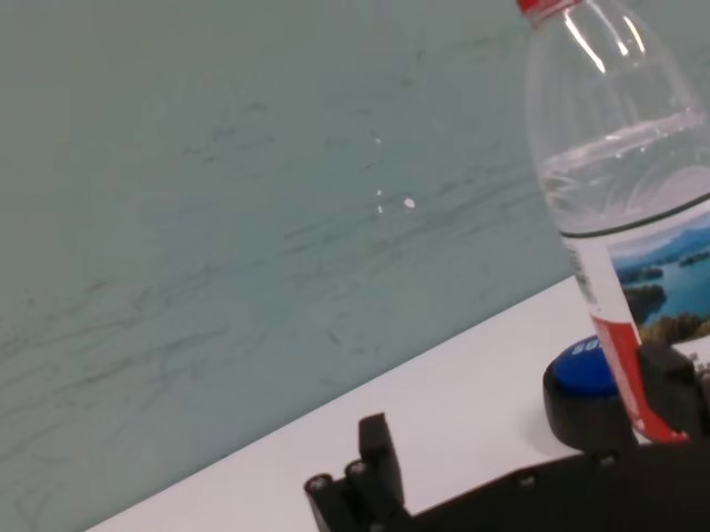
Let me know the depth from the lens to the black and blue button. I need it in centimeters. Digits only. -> 33
